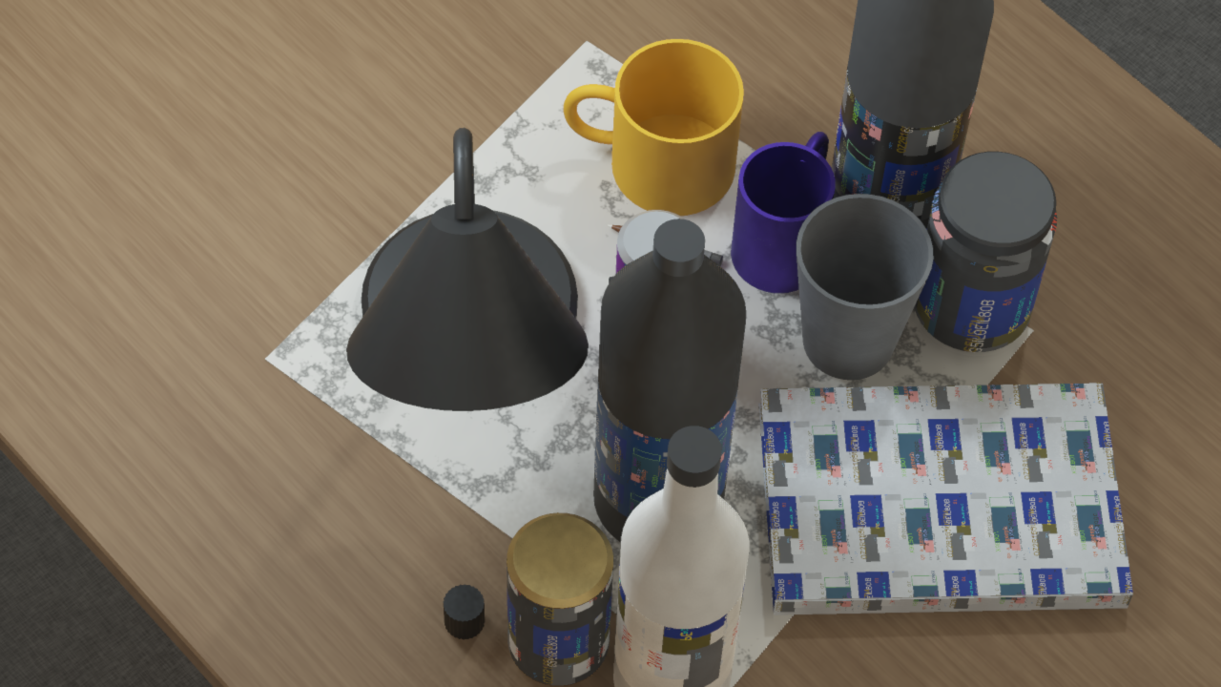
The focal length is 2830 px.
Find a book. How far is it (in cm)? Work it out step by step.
Location: (941, 499)
Endpoints: (766, 501), (1118, 495)
Size in the image = √((1118 - 766)² + (501 - 495)²) = 352 px
Actual size ≈ 23.5 cm
Depth = focal length · actual size / size in the image = 2830 · 23.5 / 352 = 188.9 cm
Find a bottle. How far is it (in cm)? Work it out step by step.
Location: (681, 575)
Endpoints: (620, 554), (746, 561)
Size in the image = √((746 - 620)² + (561 - 554)²) = 126 px
Actual size ≈ 7.5 cm
Depth = focal length · actual size / size in the image = 2830 · 7.5 / 126 = 168.5 cm
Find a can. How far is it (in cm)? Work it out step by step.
Location: (559, 598)
Endpoints: (507, 599), (610, 599)
Size in the image = 610 - 507 = 103 px
Actual size ≈ 6.4 cm
Depth = focal length · actual size / size in the image = 2830 · 6.4 / 103 = 175.8 cm
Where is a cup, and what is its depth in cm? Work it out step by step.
Location: (859, 270)
Endpoints: (813, 363), (888, 200)
Size in the image = √((888 - 813)² + (363 - 200)²) = 179 px
Actual size ≈ 12.8 cm
Depth = focal length · actual size / size in the image = 2830 · 12.8 / 179 = 202.4 cm
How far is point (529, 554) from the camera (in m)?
1.743
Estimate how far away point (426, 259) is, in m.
1.697
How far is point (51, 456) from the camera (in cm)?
191.0
